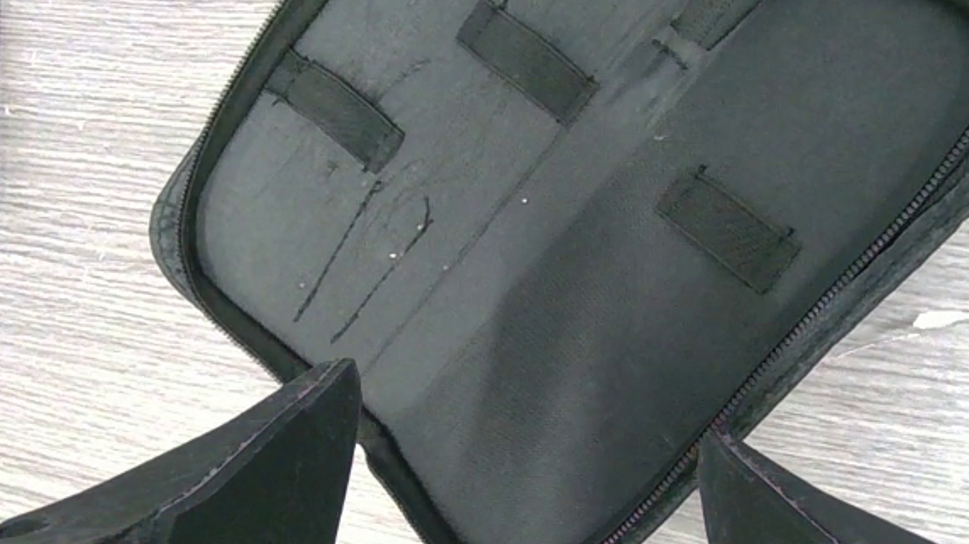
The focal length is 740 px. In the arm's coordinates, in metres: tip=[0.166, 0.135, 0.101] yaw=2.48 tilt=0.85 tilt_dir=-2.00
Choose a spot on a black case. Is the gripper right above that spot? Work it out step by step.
Black case: at (563, 183)
Spot straight below the gripper: (583, 408)
Offset right in the image ≈ -0.011 m
Offset up in the image ≈ 0.068 m
Image right, in the arm's axes = (cos(yaw), sin(yaw)) = (cos(2.48), sin(2.48)) = (-0.789, 0.614)
Image up, in the arm's axes = (-sin(yaw), cos(yaw)) = (-0.614, -0.789)
Move = offset right × image right + offset up × image up = -0.011 × (-0.789, 0.614) + 0.068 × (-0.614, -0.789) = (-0.033, -0.060) m
Target = tip + move = (0.166, 0.135) + (-0.033, -0.060) = (0.133, 0.075) m
Distance to move = √((-0.033)² + (-0.060)²) = 0.068 m
Lined up (within 0.02 m)? 0.068 ≥ 0.02, so no
